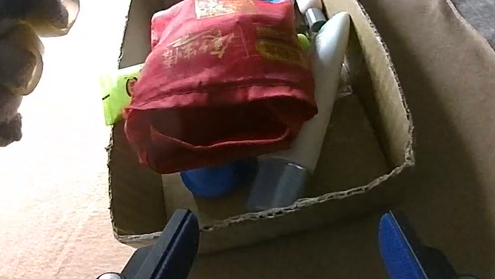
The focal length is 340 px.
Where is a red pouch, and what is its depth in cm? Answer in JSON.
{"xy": [223, 91], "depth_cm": 15.6}
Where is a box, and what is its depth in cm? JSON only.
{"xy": [366, 158], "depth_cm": 21.4}
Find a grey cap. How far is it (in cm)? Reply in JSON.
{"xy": [281, 181], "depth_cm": 17.6}
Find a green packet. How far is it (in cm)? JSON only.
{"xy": [115, 86], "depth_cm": 20.9}
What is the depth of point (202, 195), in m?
0.208
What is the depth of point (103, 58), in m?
0.350
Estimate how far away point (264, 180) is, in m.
0.183
